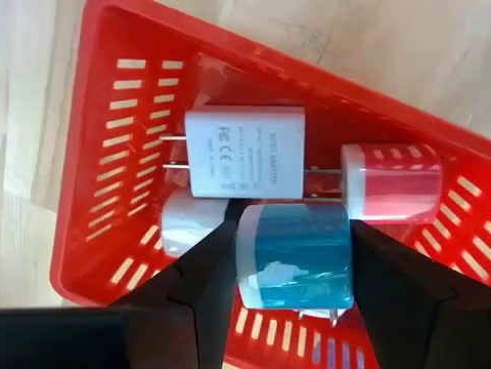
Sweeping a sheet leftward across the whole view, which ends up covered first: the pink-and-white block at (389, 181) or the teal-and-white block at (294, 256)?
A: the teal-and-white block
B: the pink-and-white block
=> B: the pink-and-white block
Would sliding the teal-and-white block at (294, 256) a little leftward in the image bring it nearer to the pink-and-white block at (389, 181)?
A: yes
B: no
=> B: no
